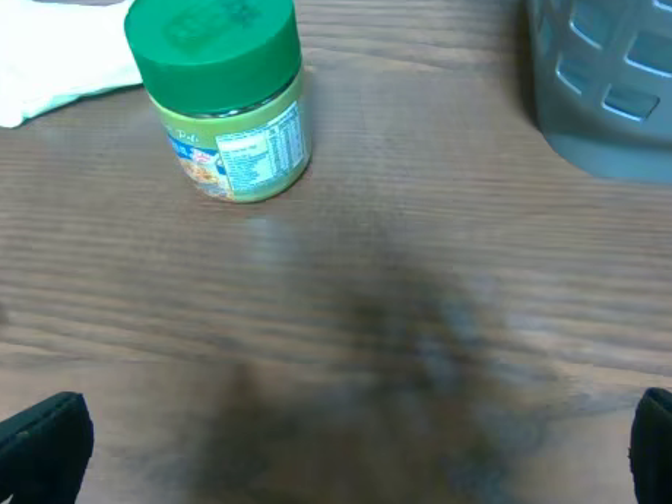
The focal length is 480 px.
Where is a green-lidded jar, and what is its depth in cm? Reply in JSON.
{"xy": [214, 40], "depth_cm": 17.5}
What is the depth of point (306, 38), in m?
0.301
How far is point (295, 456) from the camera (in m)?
0.175
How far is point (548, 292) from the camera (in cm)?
20.1
